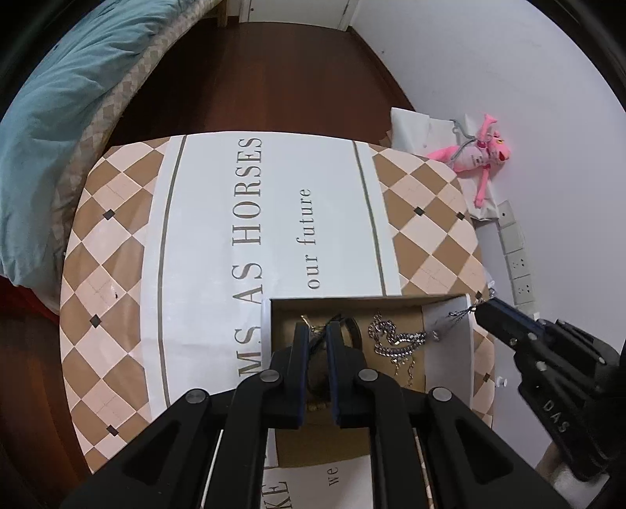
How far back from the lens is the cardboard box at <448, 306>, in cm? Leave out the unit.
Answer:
20.6
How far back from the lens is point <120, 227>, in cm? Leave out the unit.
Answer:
19.6
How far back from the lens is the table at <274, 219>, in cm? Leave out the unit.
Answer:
23.9
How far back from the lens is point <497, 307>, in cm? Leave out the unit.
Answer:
12.5
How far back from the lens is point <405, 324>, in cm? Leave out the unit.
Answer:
23.9
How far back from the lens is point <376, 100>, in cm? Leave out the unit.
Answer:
105.1
